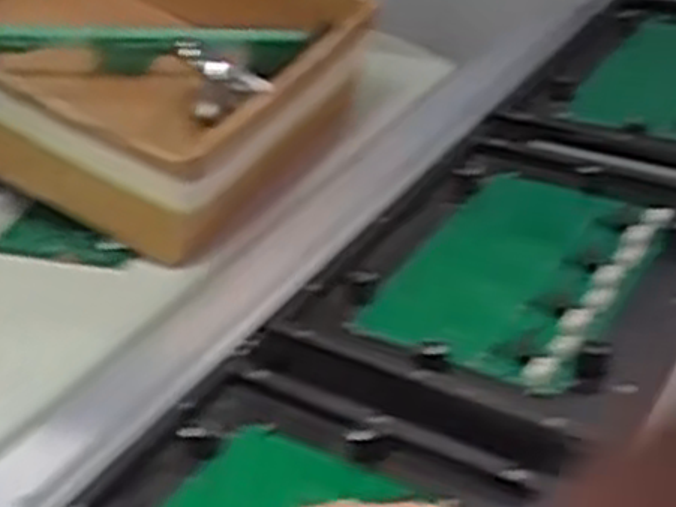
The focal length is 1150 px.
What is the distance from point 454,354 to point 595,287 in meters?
0.10

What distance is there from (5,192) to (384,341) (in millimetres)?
271

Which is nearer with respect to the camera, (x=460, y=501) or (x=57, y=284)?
(x=460, y=501)

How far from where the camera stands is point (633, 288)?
63.9 cm

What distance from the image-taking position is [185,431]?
54.4 centimetres

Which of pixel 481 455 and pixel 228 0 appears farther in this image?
pixel 228 0

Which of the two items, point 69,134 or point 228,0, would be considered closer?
point 69,134

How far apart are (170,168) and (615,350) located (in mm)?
250

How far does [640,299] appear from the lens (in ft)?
2.07

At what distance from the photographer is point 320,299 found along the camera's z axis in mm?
638

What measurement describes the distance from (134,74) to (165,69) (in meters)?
0.02

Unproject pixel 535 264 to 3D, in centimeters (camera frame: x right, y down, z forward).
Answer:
(11.1, 0.6, 66.3)

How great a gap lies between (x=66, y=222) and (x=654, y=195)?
365mm

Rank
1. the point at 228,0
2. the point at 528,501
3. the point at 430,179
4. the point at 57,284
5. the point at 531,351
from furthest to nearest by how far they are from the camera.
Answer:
the point at 228,0
the point at 430,179
the point at 57,284
the point at 531,351
the point at 528,501

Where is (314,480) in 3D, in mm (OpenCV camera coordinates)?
(-11, 103, 528)

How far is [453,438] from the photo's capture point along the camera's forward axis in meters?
0.54

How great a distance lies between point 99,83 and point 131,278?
0.19 metres

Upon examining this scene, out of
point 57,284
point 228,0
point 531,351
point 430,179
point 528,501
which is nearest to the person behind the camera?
point 528,501

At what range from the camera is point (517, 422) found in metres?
0.55

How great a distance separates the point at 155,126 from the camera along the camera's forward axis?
79.6cm

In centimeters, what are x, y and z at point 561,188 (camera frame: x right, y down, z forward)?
(13.8, -4.1, 72.7)

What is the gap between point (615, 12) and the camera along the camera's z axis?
0.98 metres

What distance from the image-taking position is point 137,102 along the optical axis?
79.5cm
